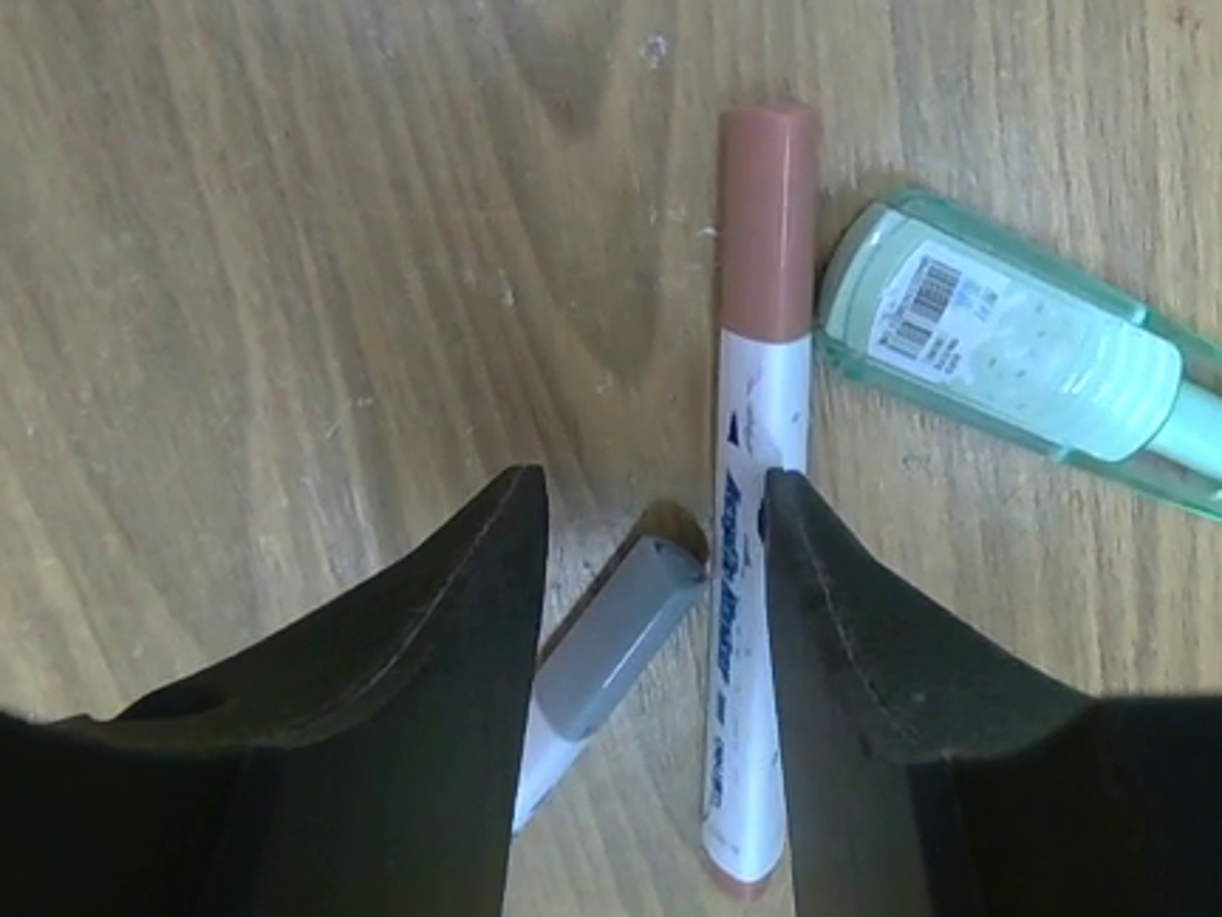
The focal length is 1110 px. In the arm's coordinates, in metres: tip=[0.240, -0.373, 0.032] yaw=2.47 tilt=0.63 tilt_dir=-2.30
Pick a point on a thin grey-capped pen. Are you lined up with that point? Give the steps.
Thin grey-capped pen: pixel (603, 641)
Where the gripper would land if lowered straight down: (653, 458)
Gap right in the image ≈ -0.007 m
Gap up in the image ≈ -0.026 m
Image right, in the arm's axes = (cos(yaw), sin(yaw)) = (cos(2.47), sin(2.47)) = (-0.783, 0.622)
Image up, in the arm's axes = (-sin(yaw), cos(yaw)) = (-0.622, -0.783)
Move = gap right × image right + gap up × image up = -0.007 × (-0.783, 0.622) + (-0.026) × (-0.622, -0.783) = (0.022, 0.016) m
Goal = tip + move = (0.240, -0.373) + (0.022, 0.016) = (0.262, -0.357) m
Length of the move = √(0.022² + 0.016²) = 0.027 m
Lined up (within 0.02 m)? 0.027 ≥ 0.02, so no
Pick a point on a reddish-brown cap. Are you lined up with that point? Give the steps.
Reddish-brown cap: pixel (770, 222)
Where the gripper would land if lowered straight down: (653, 458)
Gap right in the image ≈ 0.016 m
Gap up in the image ≈ 0.036 m
Image right, in the arm's axes = (cos(yaw), sin(yaw)) = (cos(2.47), sin(2.47)) = (-0.783, 0.622)
Image up, in the arm's axes = (-sin(yaw), cos(yaw)) = (-0.622, -0.783)
Move = gap right × image right + gap up × image up = 0.016 × (-0.783, 0.622) + 0.036 × (-0.622, -0.783) = (-0.035, -0.018) m
Goal = tip + move = (0.240, -0.373) + (-0.035, -0.018) = (0.205, -0.391) m
Length of the move = √((-0.035)² + (-0.018)²) = 0.039 m
Lined up (within 0.02 m)? 0.039 ≥ 0.02, so no
